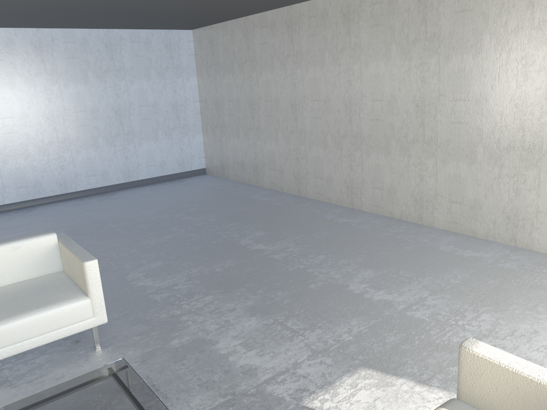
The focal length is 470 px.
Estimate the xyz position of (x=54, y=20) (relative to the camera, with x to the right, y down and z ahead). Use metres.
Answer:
(-2.77, -2.35, 6.00)

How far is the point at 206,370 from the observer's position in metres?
2.75

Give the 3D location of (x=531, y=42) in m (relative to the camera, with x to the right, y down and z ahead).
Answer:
(2.11, -1.32, 3.87)

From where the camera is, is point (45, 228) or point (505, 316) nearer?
point (505, 316)

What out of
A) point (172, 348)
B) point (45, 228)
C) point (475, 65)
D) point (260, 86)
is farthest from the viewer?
point (260, 86)

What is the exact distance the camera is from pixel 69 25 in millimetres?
6617

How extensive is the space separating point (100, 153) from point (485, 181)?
18.5 ft

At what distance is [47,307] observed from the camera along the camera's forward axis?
9.24 ft

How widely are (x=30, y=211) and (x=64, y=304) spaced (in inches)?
177

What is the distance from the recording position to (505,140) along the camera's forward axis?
4.20m

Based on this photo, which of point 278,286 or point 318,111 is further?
point 318,111

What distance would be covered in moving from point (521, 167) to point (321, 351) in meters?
2.57

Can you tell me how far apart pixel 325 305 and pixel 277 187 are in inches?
147

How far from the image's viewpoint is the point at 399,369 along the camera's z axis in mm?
2644

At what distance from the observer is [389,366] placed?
2.68m

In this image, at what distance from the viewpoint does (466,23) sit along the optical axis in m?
4.27

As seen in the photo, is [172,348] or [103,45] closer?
[172,348]

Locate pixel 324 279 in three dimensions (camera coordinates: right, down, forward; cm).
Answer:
(42, 61, 388)

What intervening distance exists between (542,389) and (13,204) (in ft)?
23.1

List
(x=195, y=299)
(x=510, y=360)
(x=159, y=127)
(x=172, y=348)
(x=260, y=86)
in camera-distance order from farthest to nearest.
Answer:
(x=159, y=127), (x=260, y=86), (x=195, y=299), (x=172, y=348), (x=510, y=360)

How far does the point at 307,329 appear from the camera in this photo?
3.13 metres

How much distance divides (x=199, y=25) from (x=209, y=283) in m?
5.09

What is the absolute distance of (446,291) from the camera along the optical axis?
3529 mm
